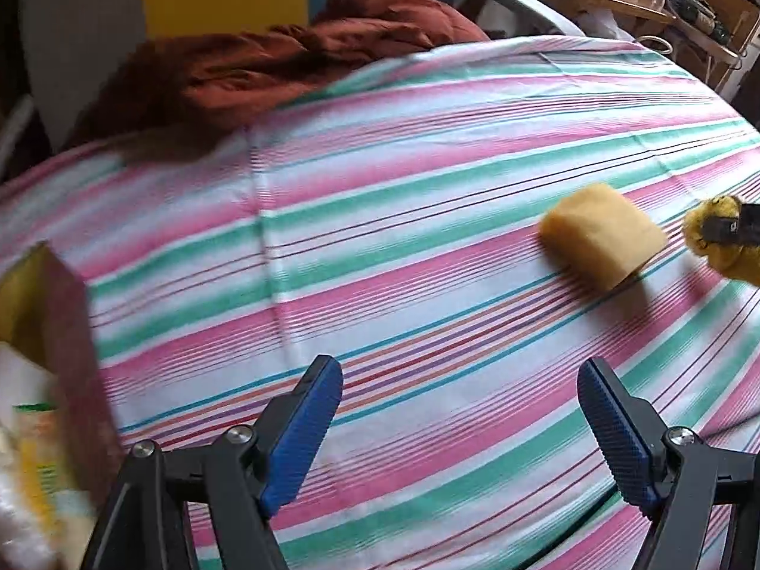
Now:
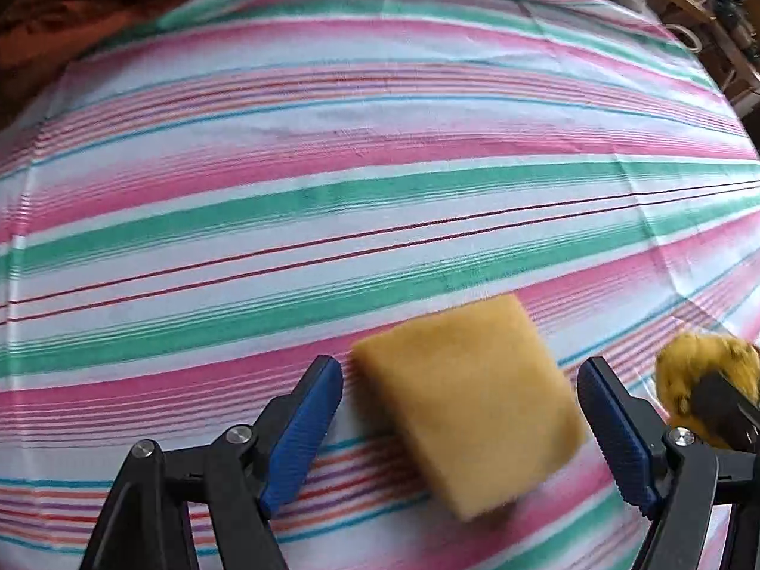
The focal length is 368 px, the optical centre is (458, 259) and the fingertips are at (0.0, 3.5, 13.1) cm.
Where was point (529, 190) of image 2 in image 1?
[589, 155]
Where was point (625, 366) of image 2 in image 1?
[675, 238]
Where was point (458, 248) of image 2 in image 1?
[567, 185]
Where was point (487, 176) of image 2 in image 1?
[566, 151]
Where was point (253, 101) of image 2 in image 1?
[424, 129]
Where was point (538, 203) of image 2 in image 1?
[597, 161]
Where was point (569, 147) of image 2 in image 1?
[602, 132]
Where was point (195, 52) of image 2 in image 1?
[363, 107]
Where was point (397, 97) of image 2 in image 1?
[502, 120]
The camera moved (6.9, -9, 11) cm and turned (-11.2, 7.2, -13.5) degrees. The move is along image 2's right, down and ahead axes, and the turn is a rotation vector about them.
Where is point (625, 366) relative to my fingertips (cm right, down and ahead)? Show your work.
In image 1: (675, 238)
Lens distortion: large, but it has little effect on this depth
With the camera's turn undone = (675, 238) rotated by (11.2, -7.2, 13.5) degrees = (627, 213)
Parallax in y = 213 - 366 = -153 px
Pixels from centre = 213 - 259 = -46 px
Depth = (focal length * move down - pixels from centre * move ahead) / parallax = (368 * (-9) - (-46) * 11) / (-153) = (-3312 - (-506)) / (-153) = -2806 / (-153) = 18.3 cm
Right of the camera ~ 9.3 cm
Down from the camera ~ 5.9 cm
Offset = (right, down, depth) - fingertips = (9.3, 5.9, 18.3) - (0.0, 3.5, 13.1) = (9.3, 2.4, 5.2) cm
Between the fingers? no
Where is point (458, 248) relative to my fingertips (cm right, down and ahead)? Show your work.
In image 1: (567, 185)
Lens distortion: small
With the camera's turn undone = (567, 185) rotated by (11.2, -7.2, 13.5) degrees = (546, 134)
Parallax in y = 134 - 248 = -114 px
Pixels from centre = 134 - 259 = -125 px
Depth = (focal length * move down - pixels from centre * move ahead) / parallax = (368 * (-9) - (-125) * 11) / (-114) = (-3312 - (-1375)) / (-114) = -1937 / (-114) = 17.0 cm
Right of the camera = (x - centre x) * depth / focal length = (458 - 458) * 17.0 / 368 = 0.0 cm
Down from the camera = (y - centre y) * depth / focal length = (248 - 259) * 17.0 / 368 = -0.5 cm
Offset = (right, down, depth) - fingertips = (0.0, -0.5, 17.0) - (0.0, 3.5, 13.1) = (0.0, -4.0, 3.9) cm
Between the fingers? no
